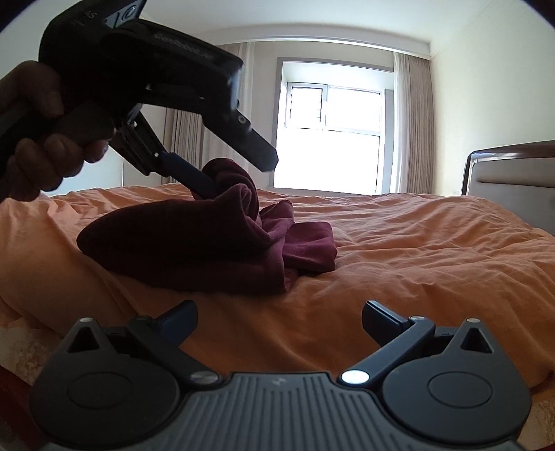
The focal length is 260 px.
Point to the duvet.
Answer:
(416, 263)

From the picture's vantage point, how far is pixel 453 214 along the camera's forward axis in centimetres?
51.4

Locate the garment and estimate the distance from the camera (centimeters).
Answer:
[208,243], 18.8 centimeters

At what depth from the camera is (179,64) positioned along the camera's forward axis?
0.324 feet

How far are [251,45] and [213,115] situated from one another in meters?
3.326

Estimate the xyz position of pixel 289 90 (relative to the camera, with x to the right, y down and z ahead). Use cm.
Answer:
(13.8, -220.6, 330.9)

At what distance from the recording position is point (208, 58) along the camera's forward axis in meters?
0.099

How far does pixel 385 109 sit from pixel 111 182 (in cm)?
346.2

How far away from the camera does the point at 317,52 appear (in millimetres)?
2483

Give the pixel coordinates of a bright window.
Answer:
(332, 139)

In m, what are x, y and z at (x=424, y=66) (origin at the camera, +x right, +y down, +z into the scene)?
(1.747, -2.094, 2.195)

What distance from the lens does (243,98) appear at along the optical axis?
2.635m

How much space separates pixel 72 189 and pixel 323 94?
3.339m

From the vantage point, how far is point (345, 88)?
3.200 metres

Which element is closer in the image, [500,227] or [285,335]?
[285,335]

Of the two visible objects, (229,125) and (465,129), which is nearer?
(229,125)

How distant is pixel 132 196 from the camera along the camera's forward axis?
733 mm

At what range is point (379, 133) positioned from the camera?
323.1 centimetres

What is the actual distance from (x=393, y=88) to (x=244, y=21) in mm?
2200

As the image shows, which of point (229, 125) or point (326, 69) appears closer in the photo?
point (229, 125)
